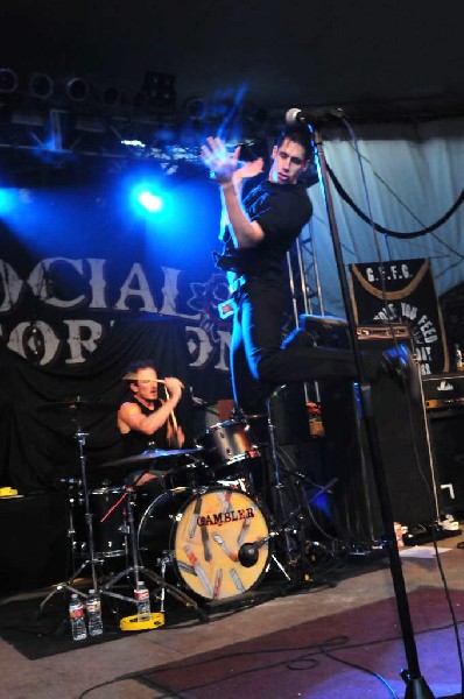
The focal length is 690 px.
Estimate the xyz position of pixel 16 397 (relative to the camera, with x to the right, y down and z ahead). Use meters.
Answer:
(-2.03, 0.46, 6.48)

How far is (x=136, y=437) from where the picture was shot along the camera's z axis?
18.0ft

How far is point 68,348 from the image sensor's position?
7023 mm

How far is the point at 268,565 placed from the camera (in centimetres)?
432

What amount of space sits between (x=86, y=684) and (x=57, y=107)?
17.1 feet

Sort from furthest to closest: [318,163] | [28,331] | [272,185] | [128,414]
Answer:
[28,331] → [128,414] → [272,185] → [318,163]

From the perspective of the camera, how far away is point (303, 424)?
6.52 m

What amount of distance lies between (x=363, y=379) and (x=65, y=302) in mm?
5429

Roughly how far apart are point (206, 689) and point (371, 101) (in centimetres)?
737

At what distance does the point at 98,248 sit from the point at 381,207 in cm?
332

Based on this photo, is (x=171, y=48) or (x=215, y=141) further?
(x=171, y=48)

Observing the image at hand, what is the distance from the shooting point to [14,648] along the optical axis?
144 inches

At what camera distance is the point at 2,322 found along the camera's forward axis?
265 inches

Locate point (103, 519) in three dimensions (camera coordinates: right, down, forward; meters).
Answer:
(-0.87, 1.14, 4.63)

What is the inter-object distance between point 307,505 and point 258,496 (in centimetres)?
35

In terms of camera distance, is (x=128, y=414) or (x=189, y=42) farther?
(x=189, y=42)

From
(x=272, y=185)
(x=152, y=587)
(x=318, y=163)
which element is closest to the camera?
(x=318, y=163)

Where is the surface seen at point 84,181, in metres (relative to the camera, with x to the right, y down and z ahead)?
(-1.59, -1.81, 7.38)

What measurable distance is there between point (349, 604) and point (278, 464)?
1.26 metres

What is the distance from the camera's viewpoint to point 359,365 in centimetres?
218

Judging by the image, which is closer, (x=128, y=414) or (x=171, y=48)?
(x=128, y=414)

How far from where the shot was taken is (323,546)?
4715 mm

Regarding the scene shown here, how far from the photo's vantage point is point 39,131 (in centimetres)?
650
